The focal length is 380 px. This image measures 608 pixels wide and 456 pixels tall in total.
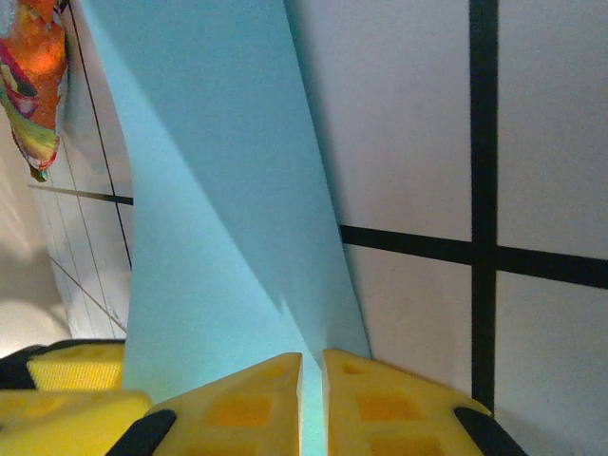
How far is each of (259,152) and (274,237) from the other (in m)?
0.021

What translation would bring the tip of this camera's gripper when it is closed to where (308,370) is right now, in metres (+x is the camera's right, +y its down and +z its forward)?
(-0.001, 0.002, 0.006)

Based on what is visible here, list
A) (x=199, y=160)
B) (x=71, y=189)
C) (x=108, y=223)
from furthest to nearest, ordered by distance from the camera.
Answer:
1. (x=71, y=189)
2. (x=108, y=223)
3. (x=199, y=160)

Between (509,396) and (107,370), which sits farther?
(107,370)

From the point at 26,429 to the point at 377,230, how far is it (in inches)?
4.00

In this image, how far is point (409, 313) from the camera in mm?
73

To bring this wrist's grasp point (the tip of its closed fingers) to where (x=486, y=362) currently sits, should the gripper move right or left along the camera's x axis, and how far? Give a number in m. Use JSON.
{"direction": "right", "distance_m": 0.029}

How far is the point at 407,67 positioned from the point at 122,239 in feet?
0.659

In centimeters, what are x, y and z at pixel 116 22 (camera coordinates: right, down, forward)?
(-6.4, -7.2, 12.8)

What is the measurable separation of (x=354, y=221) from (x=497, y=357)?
35 millimetres

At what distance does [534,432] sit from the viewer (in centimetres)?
6.0

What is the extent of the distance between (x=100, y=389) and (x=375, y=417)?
0.115 m

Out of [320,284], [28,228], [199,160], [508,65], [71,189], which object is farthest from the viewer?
[28,228]

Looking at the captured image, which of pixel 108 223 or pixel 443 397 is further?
pixel 108 223

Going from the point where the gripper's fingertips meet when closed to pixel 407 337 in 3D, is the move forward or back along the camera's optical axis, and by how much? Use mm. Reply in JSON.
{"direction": "back", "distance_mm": 18}

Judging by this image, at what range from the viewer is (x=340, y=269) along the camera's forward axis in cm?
8.3

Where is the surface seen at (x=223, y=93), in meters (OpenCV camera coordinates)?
(-0.020, -0.035, 0.096)

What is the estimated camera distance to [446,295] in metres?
0.066

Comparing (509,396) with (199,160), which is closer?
(509,396)

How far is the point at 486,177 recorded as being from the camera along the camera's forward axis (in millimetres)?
56

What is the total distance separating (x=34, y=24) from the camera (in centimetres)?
17.0

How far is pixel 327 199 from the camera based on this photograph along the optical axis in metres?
0.080

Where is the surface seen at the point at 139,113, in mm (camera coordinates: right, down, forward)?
(-58, -42, 132)

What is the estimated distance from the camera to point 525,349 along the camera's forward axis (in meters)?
0.058

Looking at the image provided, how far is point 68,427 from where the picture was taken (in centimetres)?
9.9

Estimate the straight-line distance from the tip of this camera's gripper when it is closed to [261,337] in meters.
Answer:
0.023

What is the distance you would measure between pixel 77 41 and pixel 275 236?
0.171 m
